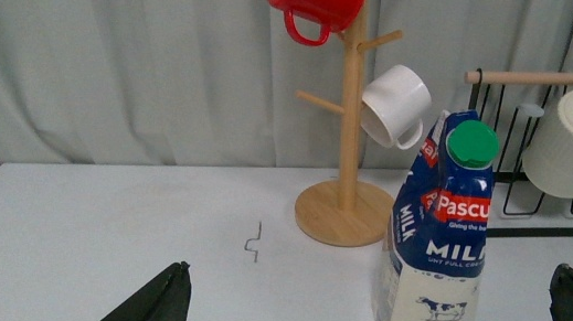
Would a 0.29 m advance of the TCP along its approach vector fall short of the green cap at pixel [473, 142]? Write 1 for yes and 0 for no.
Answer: 0
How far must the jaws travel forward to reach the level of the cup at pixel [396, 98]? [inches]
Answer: Roughly 14.6 in
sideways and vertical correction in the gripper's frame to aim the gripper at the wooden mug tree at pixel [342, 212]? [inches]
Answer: 0.7 in to the right and 9.3 in down
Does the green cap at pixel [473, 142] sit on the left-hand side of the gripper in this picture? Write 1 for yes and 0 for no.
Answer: 0
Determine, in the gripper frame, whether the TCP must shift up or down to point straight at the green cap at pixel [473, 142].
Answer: Down
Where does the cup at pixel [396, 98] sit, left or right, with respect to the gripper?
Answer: Right
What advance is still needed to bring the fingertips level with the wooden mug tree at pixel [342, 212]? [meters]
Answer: Roughly 0.362 m
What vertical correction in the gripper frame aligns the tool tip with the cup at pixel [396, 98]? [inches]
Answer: 3.8 in down
